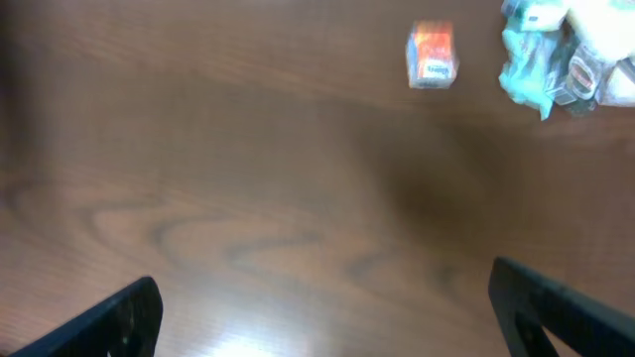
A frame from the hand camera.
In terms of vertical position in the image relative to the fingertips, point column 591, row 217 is further up.
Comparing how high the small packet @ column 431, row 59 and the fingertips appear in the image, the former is higher.
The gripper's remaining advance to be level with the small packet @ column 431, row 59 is 36.5 centimeters.
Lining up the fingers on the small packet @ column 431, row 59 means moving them 14.6 centimeters right and 3.8 centimeters up.
